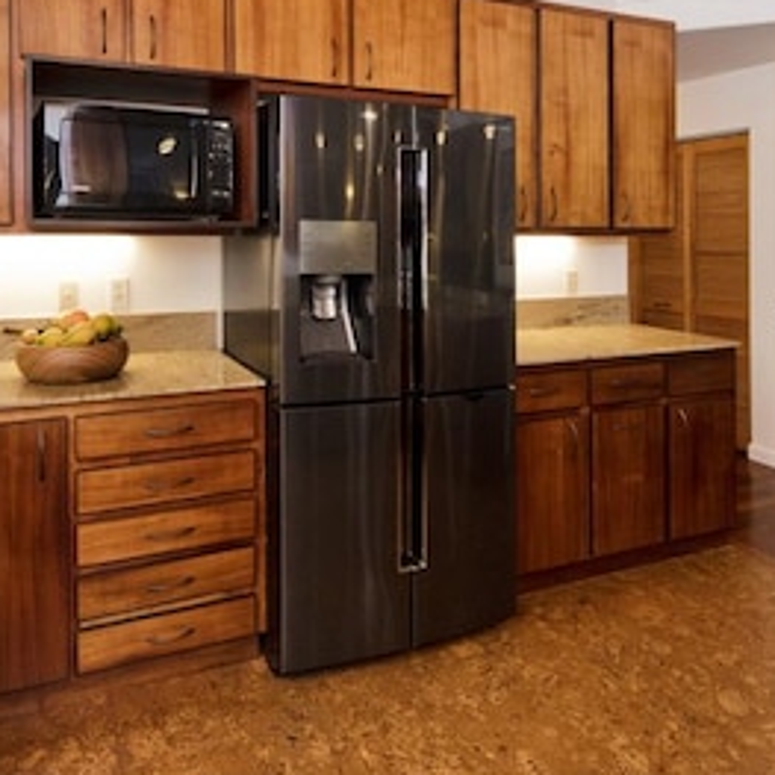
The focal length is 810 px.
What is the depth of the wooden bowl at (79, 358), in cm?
249.2
